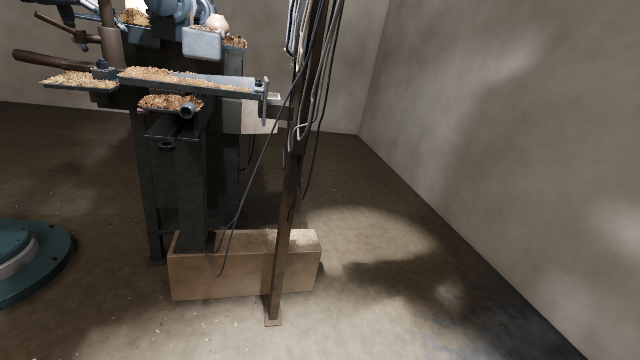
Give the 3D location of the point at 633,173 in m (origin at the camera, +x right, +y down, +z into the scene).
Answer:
(1.234, -0.026, 1.067)

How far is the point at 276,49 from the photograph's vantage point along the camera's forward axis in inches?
116.36

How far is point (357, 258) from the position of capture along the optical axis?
1.501 metres

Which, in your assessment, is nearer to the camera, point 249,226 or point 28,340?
point 28,340

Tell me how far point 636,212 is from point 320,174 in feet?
5.933

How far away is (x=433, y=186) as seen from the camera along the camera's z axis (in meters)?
2.173

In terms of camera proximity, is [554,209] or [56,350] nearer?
[56,350]

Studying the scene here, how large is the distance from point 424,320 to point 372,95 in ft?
8.688

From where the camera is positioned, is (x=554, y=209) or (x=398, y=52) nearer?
(x=554, y=209)

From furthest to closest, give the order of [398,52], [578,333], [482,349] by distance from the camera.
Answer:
[398,52]
[578,333]
[482,349]

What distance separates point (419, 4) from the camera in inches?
96.46

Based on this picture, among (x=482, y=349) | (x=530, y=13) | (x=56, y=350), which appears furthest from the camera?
(x=530, y=13)

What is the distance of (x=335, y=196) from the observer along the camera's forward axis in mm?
2073

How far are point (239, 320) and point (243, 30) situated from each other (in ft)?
9.066

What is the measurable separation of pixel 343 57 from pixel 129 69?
288.8 cm

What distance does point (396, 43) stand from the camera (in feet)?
9.187

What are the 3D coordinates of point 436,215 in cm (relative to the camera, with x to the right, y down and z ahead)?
(89.2, 27.2, 207.6)

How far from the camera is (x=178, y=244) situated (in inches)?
40.17

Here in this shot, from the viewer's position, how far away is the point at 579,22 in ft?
4.139

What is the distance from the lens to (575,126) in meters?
1.260

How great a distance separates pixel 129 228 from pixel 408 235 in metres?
1.618

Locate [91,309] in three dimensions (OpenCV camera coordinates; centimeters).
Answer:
(-85.2, 48.3, 101.1)

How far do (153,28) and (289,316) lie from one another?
1118 mm
